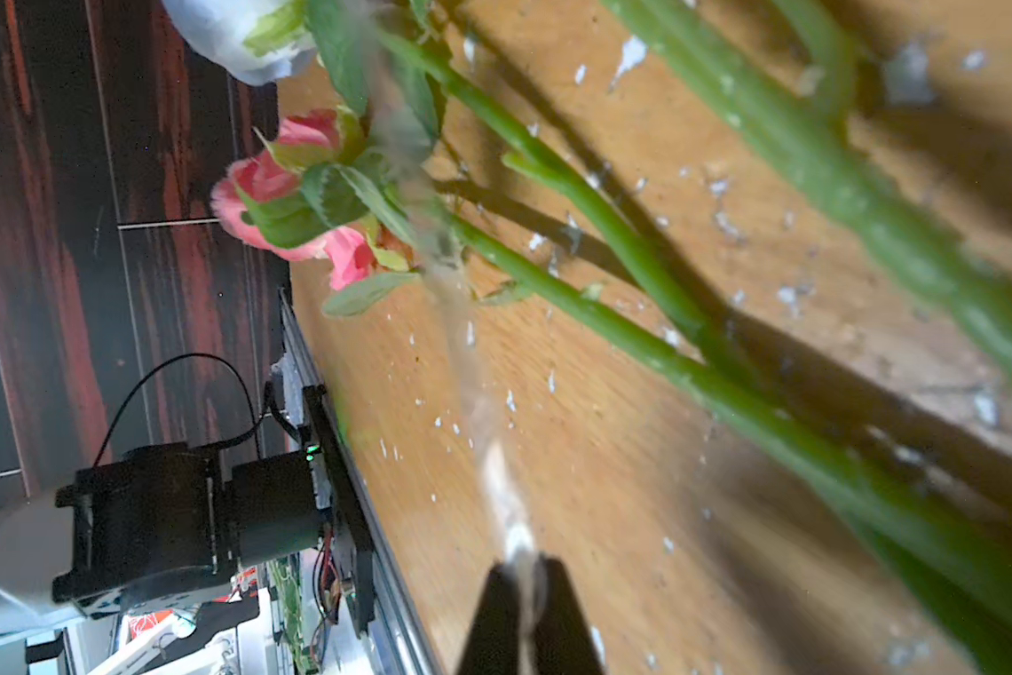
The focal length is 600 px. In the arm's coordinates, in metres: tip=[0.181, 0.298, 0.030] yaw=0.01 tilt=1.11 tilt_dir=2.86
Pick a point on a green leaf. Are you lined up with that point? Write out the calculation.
Green leaf: at (364, 294)
Going straight down, the gripper lands at: (653, 542)
Gap right in the picture: about -0.122 m
Gap up in the picture: about 0.016 m
Picture right, in the arm's axes = (cos(yaw), sin(yaw)) = (cos(0.01), sin(0.01)) = (1.000, 0.010)
Picture up, in the arm's axes = (-sin(yaw), cos(yaw)) = (-0.010, 1.000)
Move = gap right * picture right + gap up * picture up = -0.122 * (1.000, 0.010) + 0.016 * (-0.010, 1.000) = (-0.122, 0.015) m
Target = tip + move = (0.181, 0.298) + (-0.122, 0.015) = (0.059, 0.313) m
Length of the move = sqrt((-0.122)^2 + 0.015^2) = 0.123 m
Lined up (within 0.02 m)? 0.123 >= 0.02, so no
